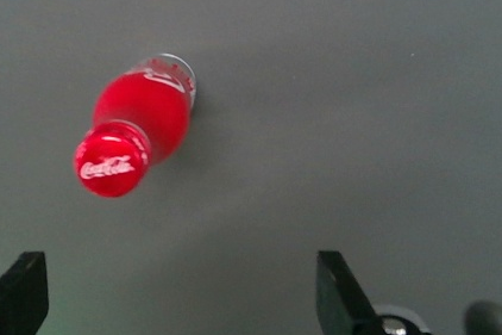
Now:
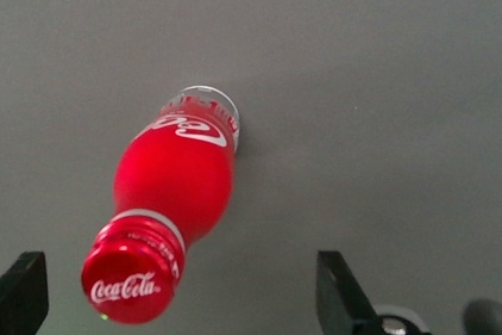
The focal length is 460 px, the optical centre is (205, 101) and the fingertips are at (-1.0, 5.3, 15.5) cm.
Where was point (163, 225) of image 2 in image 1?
[136, 130]
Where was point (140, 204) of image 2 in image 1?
[119, 117]
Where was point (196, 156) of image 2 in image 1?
[161, 94]
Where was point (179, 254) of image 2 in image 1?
[147, 151]
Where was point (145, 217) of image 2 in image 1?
[123, 123]
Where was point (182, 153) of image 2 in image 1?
[150, 90]
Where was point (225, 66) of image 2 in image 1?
[185, 37]
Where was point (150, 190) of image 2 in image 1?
[125, 111]
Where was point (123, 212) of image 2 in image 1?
[105, 121]
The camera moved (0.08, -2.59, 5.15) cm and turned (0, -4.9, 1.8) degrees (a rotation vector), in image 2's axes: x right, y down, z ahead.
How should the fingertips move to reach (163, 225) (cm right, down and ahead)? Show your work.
Match in image 1: (136, 130)
Lens distortion: small
With the camera's turn undone = (136, 130) rotated by (0, 4.9, -1.8) degrees = (177, 131)
Shift in y = 131 − 225 = -94 px
Pixels from centre = 131 − 101 = 30 px
Depth = (focal length × move down − pixels from centre × move ahead) ÷ shift = (460 × (-2.59) − 30 × 5.15) ÷ (-94) = (-1191.4 − 154.5) ÷ (-94) = -1345.9 ÷ (-94) = 14.3 cm
Right of the camera = (x − centre x) × depth ÷ focal length = (163 − 205) × 14.3 ÷ 460 = -1.3 cm
Down from the camera = (y − centre y) × depth ÷ focal length = (225 − 101) × 14.3 ÷ 460 = 3.9 cm
From the fingertips = (right, down, depth) − fingertips = (-1.3, 3.9, 14.3) − (-1.0, 5.3, 15.5) = (-0.3, -1.4, -1.2) cm
Would closing now pinch that exact spot? maybe
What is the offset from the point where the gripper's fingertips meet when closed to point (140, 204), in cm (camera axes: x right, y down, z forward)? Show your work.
Match in image 1: (119, 117)
Lens distortion: small
With the camera's turn undone = (119, 117) rotated by (0, 4.9, -1.8) degrees = (160, 119)
Shift in y = 119 − 204 = -85 px
Pixels from centre = 119 − 101 = 18 px
Depth = (focal length × move down − pixels from centre × move ahead) ÷ shift = (460 × (-2.59) − 18 × 5.15) ÷ (-85) = (-1191.4 − 92.7) ÷ (-85) = -1284.1 ÷ (-85) = 15.1 cm
Right of the camera = (x − centre x) × depth ÷ focal length = (140 − 205) × 15.1 ÷ 460 = -2.1 cm
Down from the camera = (y − centre y) × depth ÷ focal length = (204 − 101) × 15.1 ÷ 460 = 3.4 cm
From the fingertips = (right, down, depth) − fingertips = (-2.1, 3.4, 15.1) − (-1.0, 5.3, 15.5) = (-1.1, -1.9, -0.4) cm
Would closing now pinch that exact spot? no
